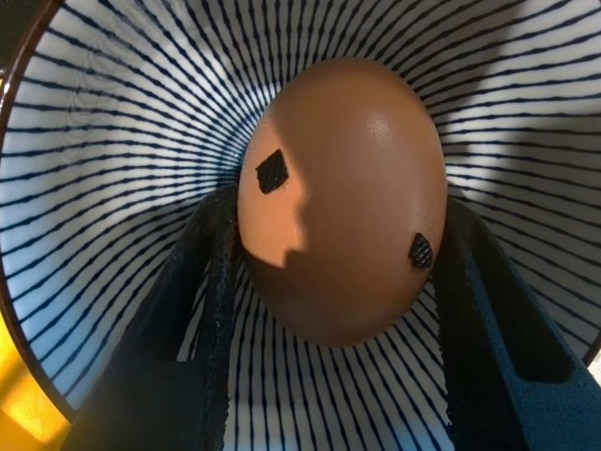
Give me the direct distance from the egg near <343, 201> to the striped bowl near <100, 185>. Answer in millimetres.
roughly 50 mm
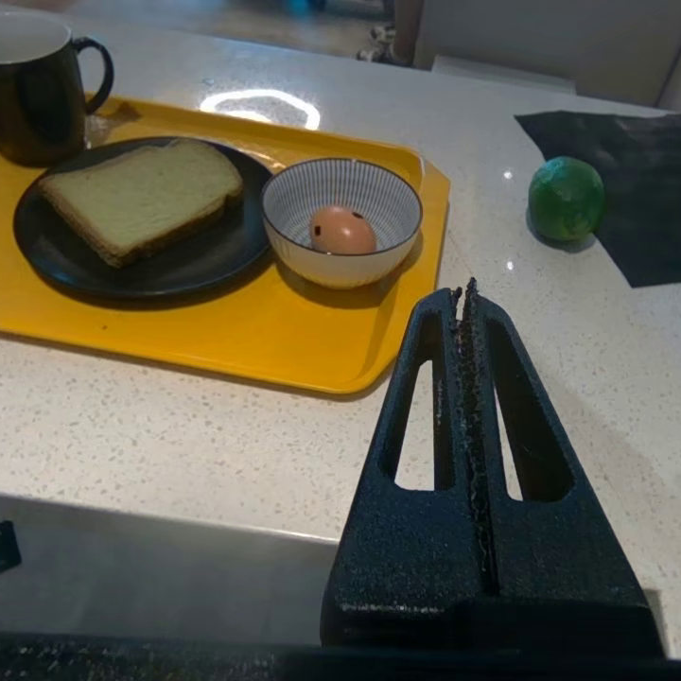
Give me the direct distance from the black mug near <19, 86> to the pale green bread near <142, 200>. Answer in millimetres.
roughly 128 mm
